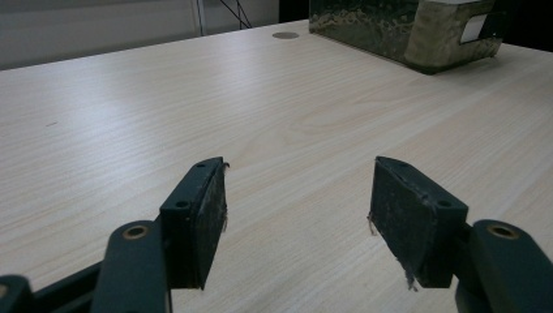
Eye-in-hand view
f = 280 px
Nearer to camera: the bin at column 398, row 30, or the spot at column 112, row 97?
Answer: The spot at column 112, row 97.
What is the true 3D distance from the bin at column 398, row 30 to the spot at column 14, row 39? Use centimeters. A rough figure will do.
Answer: 150 centimeters.
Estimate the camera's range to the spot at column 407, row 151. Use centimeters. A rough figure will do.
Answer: 22 centimeters.
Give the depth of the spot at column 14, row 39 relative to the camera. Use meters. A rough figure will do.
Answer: 1.16 meters.
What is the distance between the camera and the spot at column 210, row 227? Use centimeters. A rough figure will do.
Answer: 8 centimeters.
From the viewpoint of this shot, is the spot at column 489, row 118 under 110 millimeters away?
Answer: No.
